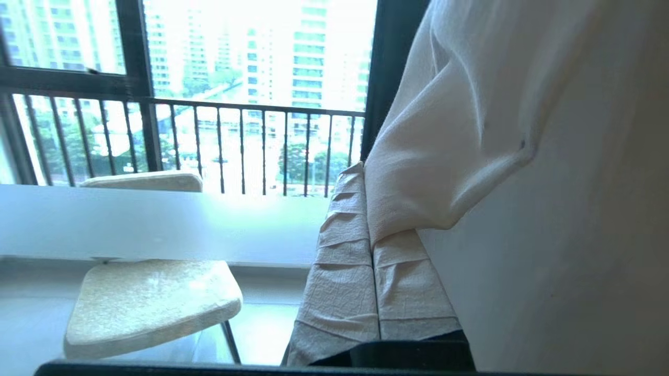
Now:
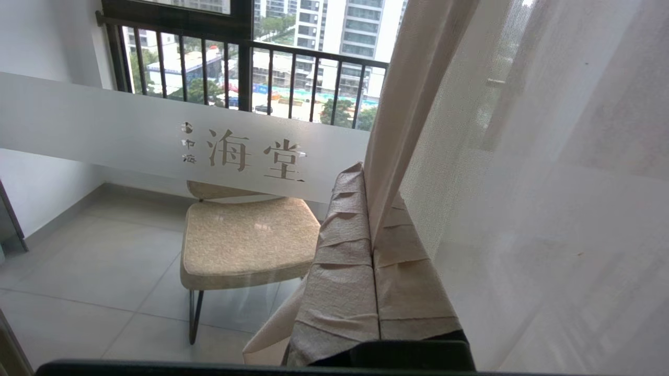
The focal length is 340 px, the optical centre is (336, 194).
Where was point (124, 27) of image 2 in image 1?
[15, 94]
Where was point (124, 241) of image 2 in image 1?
[20, 319]
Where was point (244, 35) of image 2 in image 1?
[143, 93]
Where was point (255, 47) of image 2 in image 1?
[158, 103]
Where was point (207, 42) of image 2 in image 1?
[106, 102]
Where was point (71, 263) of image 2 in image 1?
out of view
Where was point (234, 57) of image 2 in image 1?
[138, 114]
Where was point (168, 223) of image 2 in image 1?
[77, 291]
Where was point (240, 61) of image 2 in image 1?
[143, 118]
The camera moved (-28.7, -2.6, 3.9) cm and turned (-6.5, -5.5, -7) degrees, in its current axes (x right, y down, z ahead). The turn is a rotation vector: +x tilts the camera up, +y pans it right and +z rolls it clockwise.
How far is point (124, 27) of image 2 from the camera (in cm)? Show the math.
In image 1: (15, 94)
Lens distortion: small
With the camera's turn undone = (15, 94) rotated by (6.5, 5.5, 7) degrees = (75, 25)
Disparity in x = 75 - 124 = -49 px
Pixels from centre = 75 - 336 = -261 px
Depth = (focal length × move right - pixels from centre × move ahead) / disparity = (340 × (-28.7) - (-261) × 3.9) / (-49) = (-9758 - (-1017.9)) / (-49) = -8740.1 / (-49) = 178.4 cm
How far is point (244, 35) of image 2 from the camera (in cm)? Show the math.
In image 1: (143, 93)
Lens distortion: small
With the camera's turn undone = (143, 93) rotated by (6.5, 5.5, 7) degrees = (192, 34)
Disparity in x = 192 - 244 = -52 px
Pixels from centre = 192 - 336 = -144 px
Depth = (focal length × move right - pixels from centre × move ahead) / disparity = (340 × (-28.7) - (-144) × 3.9) / (-52) = (-9758 - (-561.6)) / (-52) = -9196.4 / (-52) = 176.9 cm
